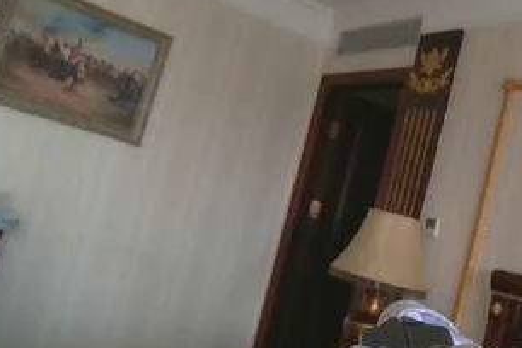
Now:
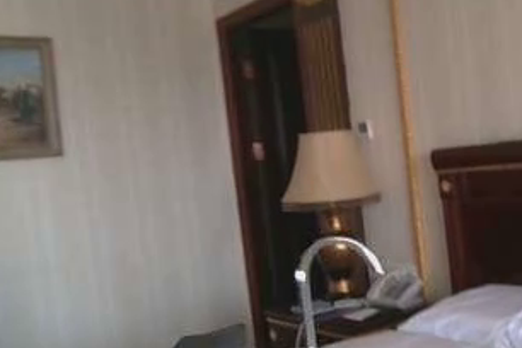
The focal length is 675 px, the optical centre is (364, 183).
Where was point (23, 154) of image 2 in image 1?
[104, 131]
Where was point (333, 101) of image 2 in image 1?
[410, 188]
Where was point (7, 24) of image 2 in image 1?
[140, 12]
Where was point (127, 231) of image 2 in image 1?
[167, 237]
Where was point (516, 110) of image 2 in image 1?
out of view
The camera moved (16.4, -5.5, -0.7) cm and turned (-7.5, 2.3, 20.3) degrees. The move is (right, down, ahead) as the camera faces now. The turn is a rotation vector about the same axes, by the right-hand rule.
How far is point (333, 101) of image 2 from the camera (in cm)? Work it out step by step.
Same point in image 1: (410, 188)
Lens distortion: small
Corrected for the turn = (410, 188) rotated by (7.5, -2.3, -20.3) degrees = (367, 89)
Parallax in x = 367 - 333 = 34 px
Pixels from centre = 367 - 364 = 3 px
Depth = (focal length * move right - pixels from centre * move ahead) / parallax = (675 * 16.4 - 3 * (-0.7)) / 34 = (11070 - (-2.1)) / 34 = 11072.1 / 34 = 325.7 cm
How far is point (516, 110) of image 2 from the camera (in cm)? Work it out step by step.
Same point in image 1: out of view, so can't triangulate
Depth ~ 244.7 cm
